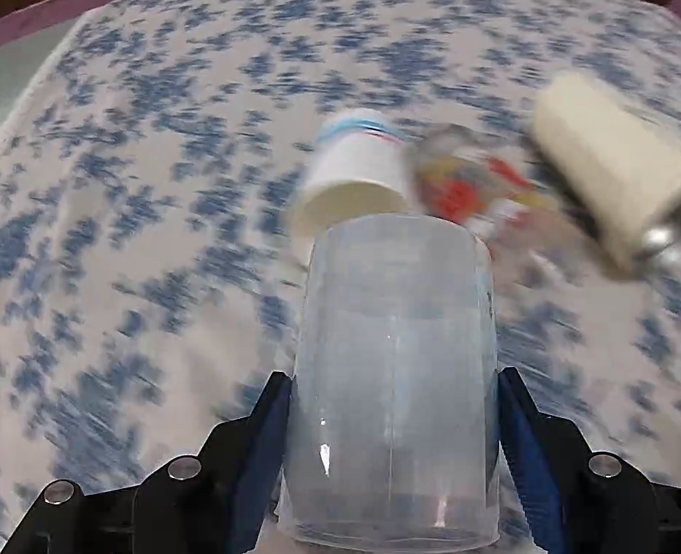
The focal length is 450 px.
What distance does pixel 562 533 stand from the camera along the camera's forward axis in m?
0.06

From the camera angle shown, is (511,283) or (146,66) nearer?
(511,283)

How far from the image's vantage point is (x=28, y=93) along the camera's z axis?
1.286 feet

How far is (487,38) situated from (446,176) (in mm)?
290

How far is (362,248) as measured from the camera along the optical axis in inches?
4.44

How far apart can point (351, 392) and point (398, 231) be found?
0.140ft

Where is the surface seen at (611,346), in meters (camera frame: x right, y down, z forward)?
(0.153, 0.041, 0.220)

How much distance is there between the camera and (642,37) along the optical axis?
0.45m

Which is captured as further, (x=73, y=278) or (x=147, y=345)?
(x=73, y=278)

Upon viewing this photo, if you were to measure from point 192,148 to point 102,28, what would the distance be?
1.111ft

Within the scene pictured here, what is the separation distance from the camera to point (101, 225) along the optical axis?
10.98 inches

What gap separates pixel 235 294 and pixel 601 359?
8.18 inches

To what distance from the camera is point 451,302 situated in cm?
10.2

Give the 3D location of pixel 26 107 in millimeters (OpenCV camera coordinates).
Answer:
(-349, -177, 376)

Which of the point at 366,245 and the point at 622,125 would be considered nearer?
the point at 366,245

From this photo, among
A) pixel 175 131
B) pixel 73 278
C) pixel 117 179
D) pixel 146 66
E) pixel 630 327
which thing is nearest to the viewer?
pixel 630 327

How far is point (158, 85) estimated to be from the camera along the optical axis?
37.0 cm

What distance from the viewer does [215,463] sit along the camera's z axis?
7.9 centimetres

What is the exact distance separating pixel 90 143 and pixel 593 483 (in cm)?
39.6

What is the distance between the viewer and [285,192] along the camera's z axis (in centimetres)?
28.7

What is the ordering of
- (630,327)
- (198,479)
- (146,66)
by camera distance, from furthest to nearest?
(146,66) → (630,327) → (198,479)

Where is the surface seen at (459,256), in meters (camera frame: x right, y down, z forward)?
(0.030, -0.005, 0.109)

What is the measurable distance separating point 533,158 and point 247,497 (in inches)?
12.07
